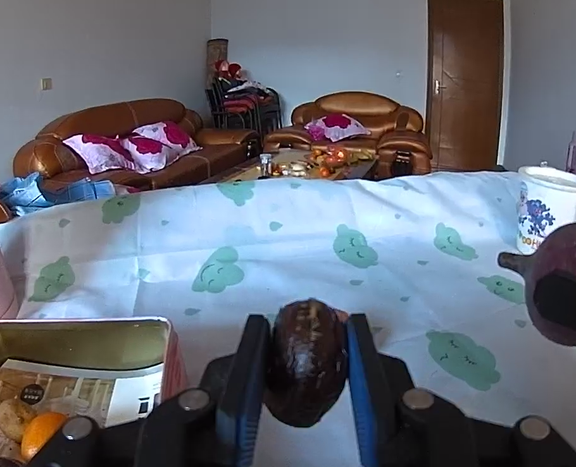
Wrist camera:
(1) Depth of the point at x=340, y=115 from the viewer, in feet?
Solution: Roughly 11.8 ft
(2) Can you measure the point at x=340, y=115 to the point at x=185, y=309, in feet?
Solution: Roughly 11.6 ft
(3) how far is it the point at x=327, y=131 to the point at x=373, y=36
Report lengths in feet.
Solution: Roughly 4.7 ft
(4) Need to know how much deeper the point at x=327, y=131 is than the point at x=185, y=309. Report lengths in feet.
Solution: Roughly 10.2 ft
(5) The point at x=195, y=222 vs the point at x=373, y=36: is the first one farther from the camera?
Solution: No
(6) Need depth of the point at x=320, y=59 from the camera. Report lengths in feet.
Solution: Roughly 13.3 ft
